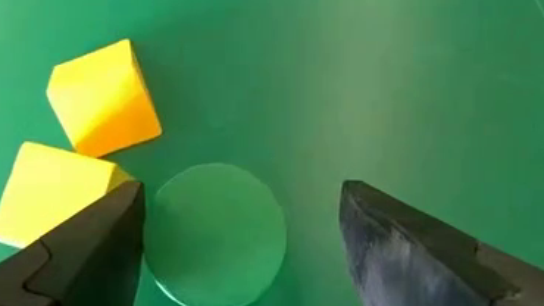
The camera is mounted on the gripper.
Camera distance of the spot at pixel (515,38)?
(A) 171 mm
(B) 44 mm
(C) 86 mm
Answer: A
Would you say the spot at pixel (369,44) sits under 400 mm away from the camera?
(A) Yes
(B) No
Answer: A
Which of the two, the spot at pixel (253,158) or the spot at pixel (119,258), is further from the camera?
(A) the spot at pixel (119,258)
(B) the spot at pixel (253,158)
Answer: B
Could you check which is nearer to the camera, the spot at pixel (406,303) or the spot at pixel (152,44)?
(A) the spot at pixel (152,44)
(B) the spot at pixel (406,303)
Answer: B
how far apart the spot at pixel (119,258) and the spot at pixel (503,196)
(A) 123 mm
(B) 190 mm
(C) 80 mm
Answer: A
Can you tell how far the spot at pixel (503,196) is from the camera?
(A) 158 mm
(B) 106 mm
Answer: A
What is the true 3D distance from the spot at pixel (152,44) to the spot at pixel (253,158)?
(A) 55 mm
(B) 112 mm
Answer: A
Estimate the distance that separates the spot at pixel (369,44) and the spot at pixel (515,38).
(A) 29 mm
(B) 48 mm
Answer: B
